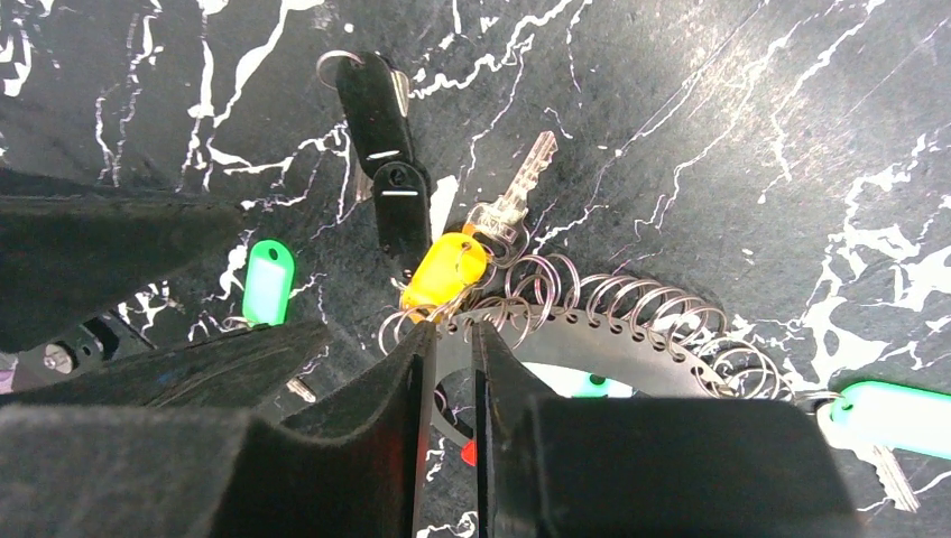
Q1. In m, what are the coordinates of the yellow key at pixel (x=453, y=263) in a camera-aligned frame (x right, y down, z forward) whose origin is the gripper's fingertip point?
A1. (-0.001, -0.021, 0.037)

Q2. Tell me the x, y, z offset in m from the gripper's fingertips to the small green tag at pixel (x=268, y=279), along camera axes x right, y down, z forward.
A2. (-0.088, -0.015, 0.074)

